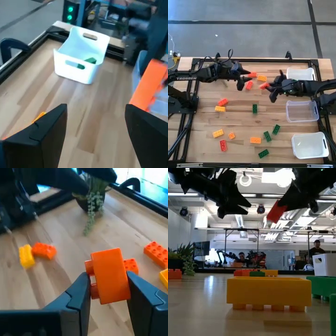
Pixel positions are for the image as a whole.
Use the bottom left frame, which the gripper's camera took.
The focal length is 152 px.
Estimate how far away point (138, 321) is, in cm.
7.5
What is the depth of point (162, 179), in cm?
225.1
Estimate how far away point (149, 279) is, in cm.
32.3
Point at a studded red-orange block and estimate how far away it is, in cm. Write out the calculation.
Position in the image: (109, 276)
Endpoints: (101, 251), (112, 302)
Apparent size = √((112 − 101)² + (302 − 251)²) = 52 px
True size ≈ 3.1 cm
Distance from the camera = focal length × true size / apparent size = 152 × 3.1 / 52 = 9.1 cm
